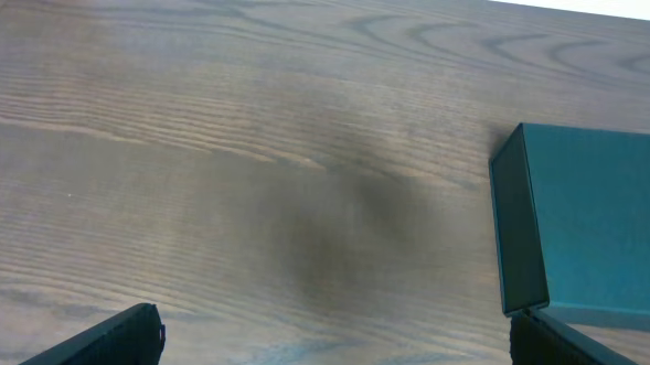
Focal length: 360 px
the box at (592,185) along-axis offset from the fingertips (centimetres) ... 23
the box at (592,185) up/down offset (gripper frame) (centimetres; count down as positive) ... 6
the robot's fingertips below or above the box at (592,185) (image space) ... below
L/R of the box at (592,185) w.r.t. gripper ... right
